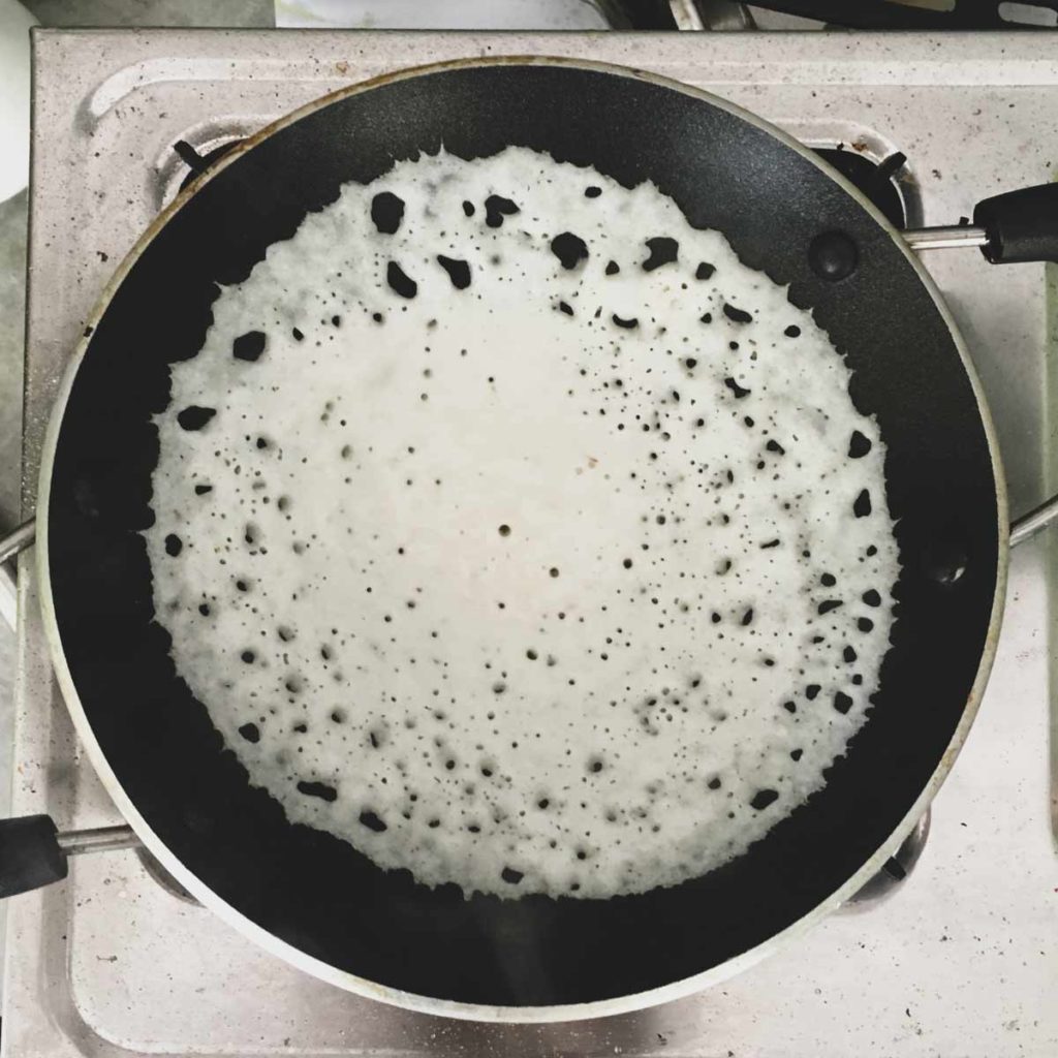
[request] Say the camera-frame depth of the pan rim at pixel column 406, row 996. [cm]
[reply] around 43.5 cm
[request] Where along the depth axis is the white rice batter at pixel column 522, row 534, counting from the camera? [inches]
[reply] around 19.3 in
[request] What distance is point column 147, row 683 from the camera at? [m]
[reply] around 0.462 m
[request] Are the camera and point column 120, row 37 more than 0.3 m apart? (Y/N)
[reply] Y
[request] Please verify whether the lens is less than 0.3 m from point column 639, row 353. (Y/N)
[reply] N
